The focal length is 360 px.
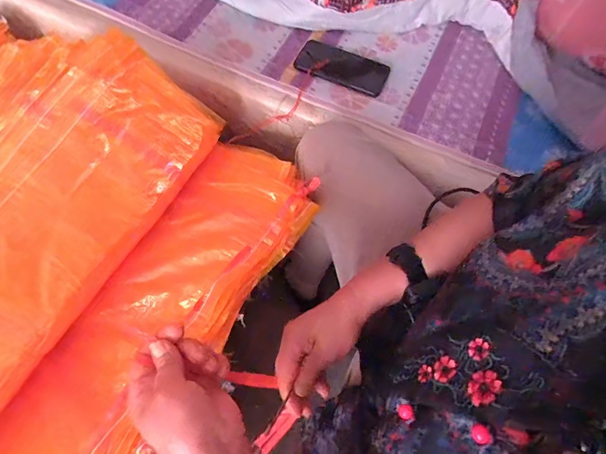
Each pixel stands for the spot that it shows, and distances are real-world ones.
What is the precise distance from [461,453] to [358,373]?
0.680 feet

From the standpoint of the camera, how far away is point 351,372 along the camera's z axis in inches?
16.65

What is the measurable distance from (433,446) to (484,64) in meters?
0.615

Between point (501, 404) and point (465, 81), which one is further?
point (465, 81)

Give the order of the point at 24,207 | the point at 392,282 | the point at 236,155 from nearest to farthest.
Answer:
the point at 392,282 < the point at 24,207 < the point at 236,155

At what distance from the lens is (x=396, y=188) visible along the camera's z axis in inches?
20.76

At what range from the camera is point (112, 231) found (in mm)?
468

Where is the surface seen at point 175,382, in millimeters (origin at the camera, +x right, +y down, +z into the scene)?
(-97, 118, 275)

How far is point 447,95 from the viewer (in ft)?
1.999

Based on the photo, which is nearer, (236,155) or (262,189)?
(262,189)

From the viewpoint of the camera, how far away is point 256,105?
63.7cm

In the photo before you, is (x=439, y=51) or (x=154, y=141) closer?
(x=154, y=141)

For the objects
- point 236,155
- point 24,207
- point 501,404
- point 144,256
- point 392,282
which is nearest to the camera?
point 501,404

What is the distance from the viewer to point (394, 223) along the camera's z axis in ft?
1.765

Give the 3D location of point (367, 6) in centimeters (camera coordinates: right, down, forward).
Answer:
(10.7, -36.7, 60.0)

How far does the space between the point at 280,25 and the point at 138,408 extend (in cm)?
65.4

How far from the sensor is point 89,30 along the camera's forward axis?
68.1 centimetres

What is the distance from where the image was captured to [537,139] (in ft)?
1.853

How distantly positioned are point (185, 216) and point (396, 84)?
434 millimetres

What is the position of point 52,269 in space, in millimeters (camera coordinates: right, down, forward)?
(-293, 50, 424)

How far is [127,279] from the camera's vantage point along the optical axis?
0.472m

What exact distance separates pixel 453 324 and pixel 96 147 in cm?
45.7

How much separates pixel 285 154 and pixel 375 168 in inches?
9.22
